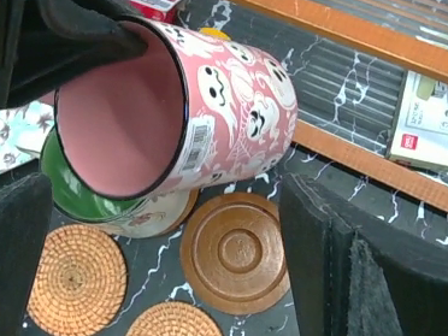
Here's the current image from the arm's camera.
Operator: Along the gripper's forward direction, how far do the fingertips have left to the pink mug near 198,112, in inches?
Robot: Roughly 1.9in.
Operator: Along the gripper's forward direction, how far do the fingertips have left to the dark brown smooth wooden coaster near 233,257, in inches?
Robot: Roughly 4.1in.
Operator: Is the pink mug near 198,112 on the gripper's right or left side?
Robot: Right.
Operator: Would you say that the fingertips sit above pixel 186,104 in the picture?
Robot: No.
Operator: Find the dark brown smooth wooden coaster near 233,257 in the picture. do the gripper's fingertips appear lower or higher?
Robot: The gripper's fingertips are higher in the picture.
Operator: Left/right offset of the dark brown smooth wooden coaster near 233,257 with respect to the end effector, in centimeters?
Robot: It comes to 4.9cm to the right.
